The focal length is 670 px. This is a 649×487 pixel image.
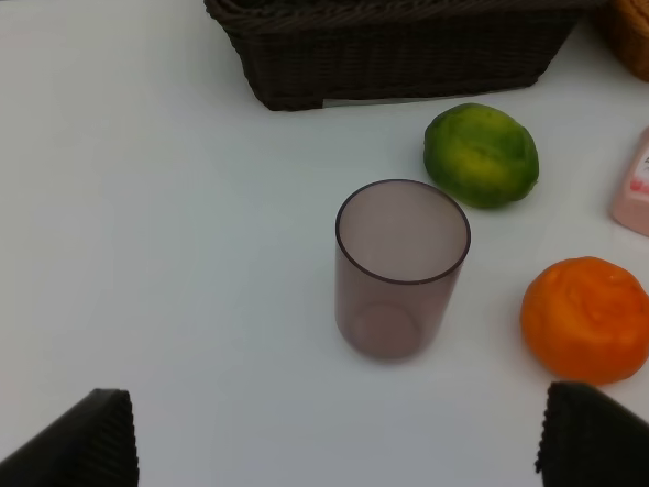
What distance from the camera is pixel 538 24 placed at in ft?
1.545

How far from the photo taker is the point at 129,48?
1.838 ft

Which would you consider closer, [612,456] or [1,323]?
[612,456]

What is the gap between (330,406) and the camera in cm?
37.2

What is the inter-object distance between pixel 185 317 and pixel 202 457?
88 millimetres

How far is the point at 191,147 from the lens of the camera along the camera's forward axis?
0.492m

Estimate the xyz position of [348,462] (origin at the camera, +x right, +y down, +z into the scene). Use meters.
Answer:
(0.012, 0.115, 0.353)

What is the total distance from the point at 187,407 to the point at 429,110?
0.297 meters

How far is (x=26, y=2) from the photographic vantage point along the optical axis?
594mm

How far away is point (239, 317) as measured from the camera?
0.405 m

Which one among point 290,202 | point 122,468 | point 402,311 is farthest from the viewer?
point 290,202

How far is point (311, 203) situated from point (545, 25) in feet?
0.672

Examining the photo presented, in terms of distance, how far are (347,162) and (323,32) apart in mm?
93

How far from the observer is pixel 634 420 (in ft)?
0.333

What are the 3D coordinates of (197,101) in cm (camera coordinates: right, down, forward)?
(-9.9, -11.1, 52.4)

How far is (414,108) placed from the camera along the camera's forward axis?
52.8 cm

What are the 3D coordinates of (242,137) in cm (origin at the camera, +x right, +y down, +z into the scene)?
(-6.1, -7.9, 50.0)

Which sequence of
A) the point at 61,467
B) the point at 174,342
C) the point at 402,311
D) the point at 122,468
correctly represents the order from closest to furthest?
the point at 61,467 → the point at 122,468 → the point at 402,311 → the point at 174,342

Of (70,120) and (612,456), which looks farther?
(70,120)

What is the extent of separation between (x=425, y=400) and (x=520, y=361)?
64 mm

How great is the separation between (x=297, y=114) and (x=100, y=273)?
19.5 centimetres

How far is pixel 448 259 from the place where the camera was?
34.2 centimetres
